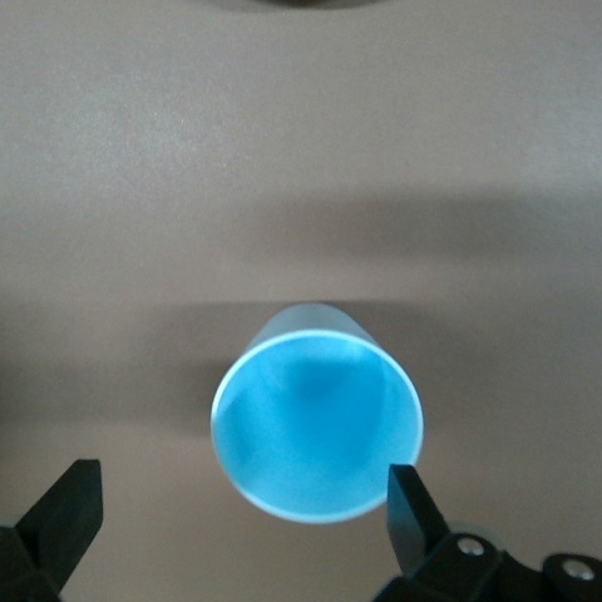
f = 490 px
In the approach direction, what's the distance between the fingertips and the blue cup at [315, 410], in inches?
Approx. 3.6 in.
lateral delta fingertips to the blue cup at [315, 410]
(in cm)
About 3.1 cm right, I think.
